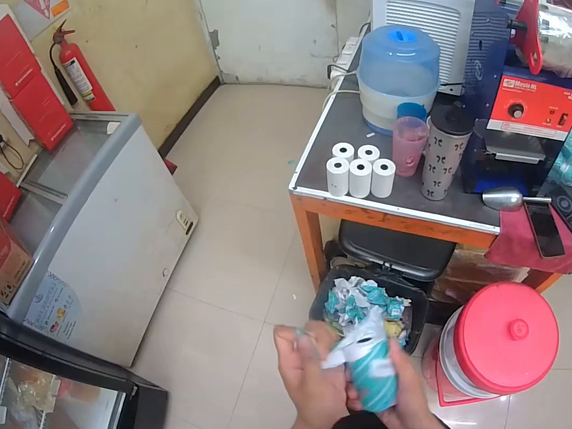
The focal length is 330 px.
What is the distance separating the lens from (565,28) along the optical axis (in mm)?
296

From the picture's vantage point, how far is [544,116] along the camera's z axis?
458 mm

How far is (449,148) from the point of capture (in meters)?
0.566

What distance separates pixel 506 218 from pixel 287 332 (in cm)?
59.6

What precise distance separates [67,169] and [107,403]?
100.4 cm

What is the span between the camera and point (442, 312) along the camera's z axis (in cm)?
119.1

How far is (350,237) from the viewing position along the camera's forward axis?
40.61 inches

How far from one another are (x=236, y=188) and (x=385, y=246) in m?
1.129

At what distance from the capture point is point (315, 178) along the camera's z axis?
78.4cm

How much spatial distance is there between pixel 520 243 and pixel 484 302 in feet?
0.730

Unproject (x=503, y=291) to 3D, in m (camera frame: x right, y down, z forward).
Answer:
(0.605, 0.227, 0.754)

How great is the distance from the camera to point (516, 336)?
65.2 cm

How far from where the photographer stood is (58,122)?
1.143 m

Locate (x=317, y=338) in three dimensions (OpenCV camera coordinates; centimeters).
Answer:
(3.0, 12.5, 31.1)

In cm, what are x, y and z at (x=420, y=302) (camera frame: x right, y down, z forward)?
(42.9, 29.3, 97.1)

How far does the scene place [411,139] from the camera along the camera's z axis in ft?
2.280

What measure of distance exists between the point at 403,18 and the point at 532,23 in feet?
1.524
